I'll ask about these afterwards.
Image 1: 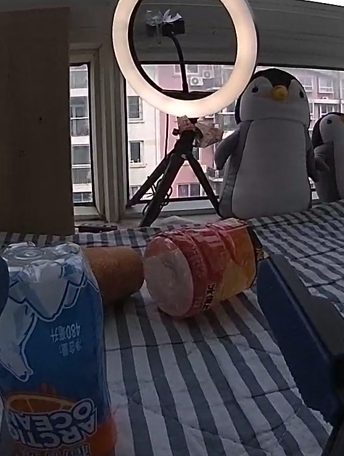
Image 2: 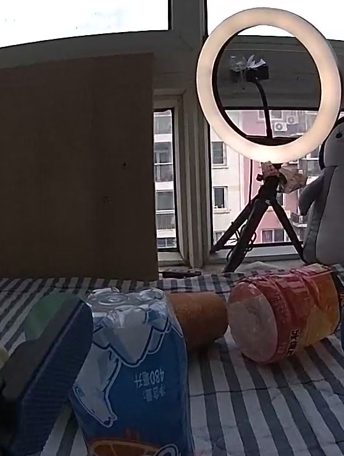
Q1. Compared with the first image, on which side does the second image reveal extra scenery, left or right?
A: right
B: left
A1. B

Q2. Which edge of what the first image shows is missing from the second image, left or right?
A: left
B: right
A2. B

